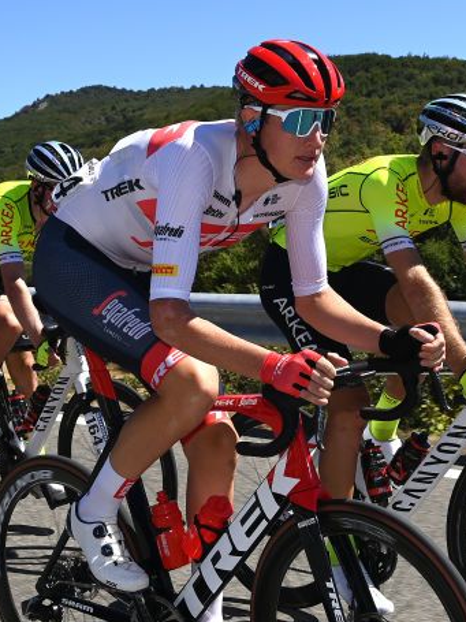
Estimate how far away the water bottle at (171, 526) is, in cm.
377.0
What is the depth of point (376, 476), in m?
4.891
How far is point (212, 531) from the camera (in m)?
3.697
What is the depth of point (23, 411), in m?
6.492
